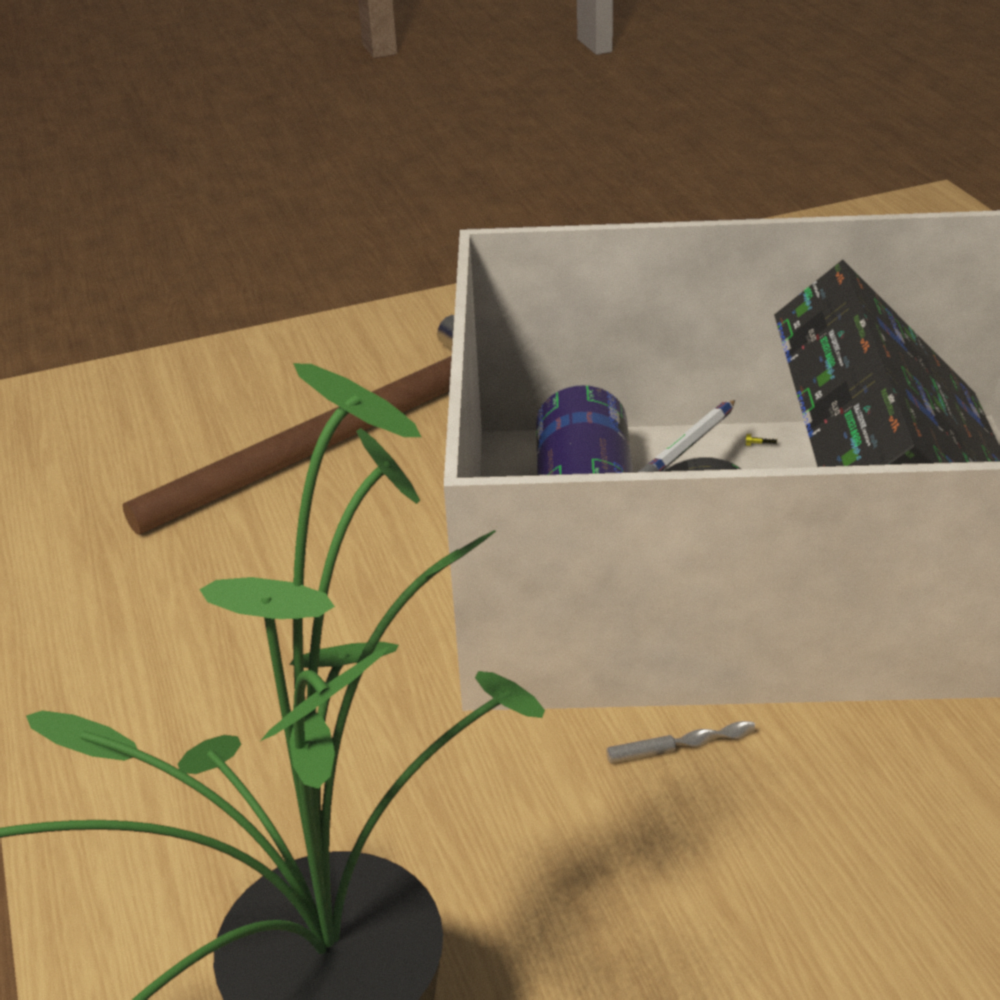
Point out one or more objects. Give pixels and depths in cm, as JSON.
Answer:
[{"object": "pencil", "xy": [689, 438], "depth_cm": 98.9}]

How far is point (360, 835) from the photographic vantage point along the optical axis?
2.026ft

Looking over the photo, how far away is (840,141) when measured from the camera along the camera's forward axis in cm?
320.5

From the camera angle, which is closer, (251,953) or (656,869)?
(251,953)

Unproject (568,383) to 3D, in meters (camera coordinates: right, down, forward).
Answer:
(0.051, -0.087, 1.081)

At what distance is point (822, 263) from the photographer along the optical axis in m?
1.019

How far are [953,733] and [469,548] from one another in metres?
0.402

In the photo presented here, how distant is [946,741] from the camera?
0.840 m

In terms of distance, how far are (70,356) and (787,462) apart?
6.073ft

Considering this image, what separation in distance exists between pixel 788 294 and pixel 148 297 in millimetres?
1963

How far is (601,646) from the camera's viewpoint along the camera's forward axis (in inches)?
33.20

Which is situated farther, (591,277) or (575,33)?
(575,33)

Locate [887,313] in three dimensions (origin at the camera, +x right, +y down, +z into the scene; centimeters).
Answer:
(26.3, -12.7, 98.3)

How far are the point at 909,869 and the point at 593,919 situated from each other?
0.171m

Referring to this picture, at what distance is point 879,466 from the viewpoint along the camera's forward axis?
0.771 metres

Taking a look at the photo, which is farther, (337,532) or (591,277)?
(591,277)

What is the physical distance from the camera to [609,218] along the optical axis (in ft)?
9.690

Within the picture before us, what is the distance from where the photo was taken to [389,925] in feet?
2.116
